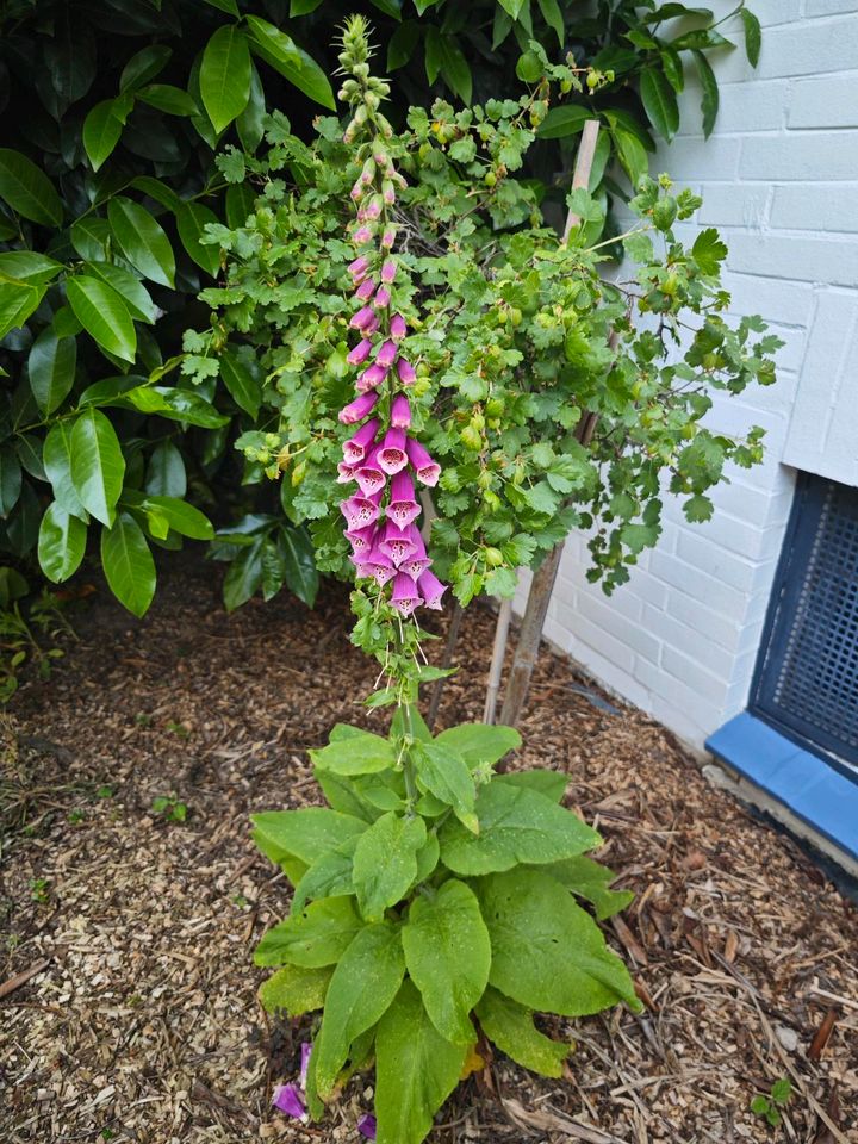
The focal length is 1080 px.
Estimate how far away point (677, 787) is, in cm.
208.1
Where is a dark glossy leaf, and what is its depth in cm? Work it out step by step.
Location: (97, 465)
Edge pixels: (89, 409), (103, 523)
Size in the image = sqrt((103 - 89)^2 + (523 - 409)^2) = 115 px
Physical size: about 15.2 cm
Depth = focal length * physical size / size in the image = 1080 * 15.2 / 115 = 142.7 cm
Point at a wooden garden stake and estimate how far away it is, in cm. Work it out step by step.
Location: (555, 553)
Edge pixels: (508, 725), (594, 119)
Size in the image = sqrt((594 - 508)^2 + (725 - 119)^2) = 612 px
Physical size: about 98.0 cm
Depth = focal length * physical size / size in the image = 1080 * 98.0 / 612 = 172.9 cm
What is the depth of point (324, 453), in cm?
136.2
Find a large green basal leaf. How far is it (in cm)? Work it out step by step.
Location: (358, 998)
Edge pixels: (318, 1092), (391, 924)
Size in the image = sqrt((391 - 318)^2 + (1092 - 924)^2) = 183 px
Physical size: about 24.1 cm
Depth = focal length * physical size / size in the image = 1080 * 24.1 / 183 = 142.2 cm
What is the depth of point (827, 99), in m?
1.595
